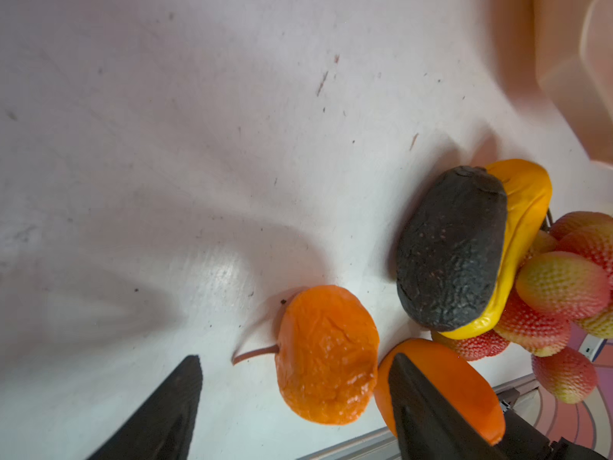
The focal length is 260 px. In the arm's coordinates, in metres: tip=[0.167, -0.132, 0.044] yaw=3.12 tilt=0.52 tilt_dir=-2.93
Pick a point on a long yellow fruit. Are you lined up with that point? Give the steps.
Long yellow fruit: pixel (525, 197)
Where the gripper would land: (248, 313)
Offset right in the picture ≈ 0.156 m
Offset up in the picture ≈ 0.042 m
Picture right, in the arm's axes = (cos(yaw), sin(yaw)) = (cos(3.12), sin(3.12)) = (-1.000, 0.022)
Picture up, in the arm's axes = (-sin(yaw), cos(yaw)) = (-0.022, -1.000)
Move = offset right × picture right + offset up × picture up = 0.156 × (-1.000, 0.022) + 0.042 × (-0.022, -1.000) = (-0.157, -0.039) m
New position = tip + move = (0.167, -0.132) + (-0.157, -0.039) = (0.010, -0.171) m
Length of the move = √((-0.157)² + (-0.039)²) = 0.162 m
Lined up (within 0.02 m)? 0.162 ≥ 0.02, so no
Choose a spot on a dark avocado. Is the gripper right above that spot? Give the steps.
Dark avocado: pixel (449, 250)
Where the gripper would land: (248, 313)
Offset right in the picture ≈ 0.095 m
Offset up in the picture ≈ 0.024 m
Picture right, in the arm's axes = (cos(yaw), sin(yaw)) = (cos(3.12), sin(3.12)) = (-1.000, 0.022)
Picture up, in the arm's axes = (-sin(yaw), cos(yaw)) = (-0.022, -1.000)
Move = offset right × picture right + offset up × picture up = 0.095 × (-1.000, 0.022) + 0.024 × (-0.022, -1.000) = (-0.096, -0.022) m
New position = tip + move = (0.167, -0.132) + (-0.096, -0.022) = (0.071, -0.154) m
Length of the move = √((-0.096)² + (-0.022)²) = 0.098 m
Lined up (within 0.02 m)? 0.098 ≥ 0.02, so no
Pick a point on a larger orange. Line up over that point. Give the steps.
Larger orange: pixel (449, 386)
Where the gripper would land: (248, 313)
Offset right in the picture ≈ 0.118 m
Offset up in the picture ≈ -0.069 m
Picture right, in the arm's axes = (cos(yaw), sin(yaw)) = (cos(3.12), sin(3.12)) = (-1.000, 0.022)
Picture up, in the arm's axes = (-sin(yaw), cos(yaw)) = (-0.022, -1.000)
Move = offset right × picture right + offset up × picture up = 0.118 × (-1.000, 0.022) + (-0.069) × (-0.022, -1.000) = (-0.116, 0.072) m
New position = tip + move = (0.167, -0.132) + (-0.116, 0.072) = (0.051, -0.060) m
Length of the move = √((-0.116)² + 0.072²) = 0.137 m
Lined up before moving (within 0.02 m)? 0.137 ≥ 0.02, so no
